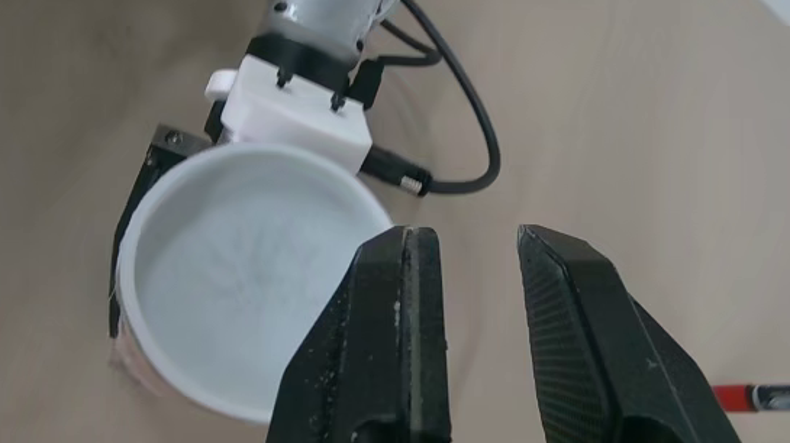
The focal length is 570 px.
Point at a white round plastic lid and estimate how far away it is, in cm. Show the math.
Position in the image: (239, 245)
Endpoints: (164, 377), (303, 151)
Size in pixels = sqrt((303 - 164)^2 + (377 - 151)^2) = 265 px
True size: about 6.0 cm
Depth = focal length * true size / size in pixels = 570 * 6.0 / 265 = 12.9 cm
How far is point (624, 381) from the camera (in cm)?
6.1
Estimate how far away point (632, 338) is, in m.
0.066
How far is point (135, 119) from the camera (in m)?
0.275
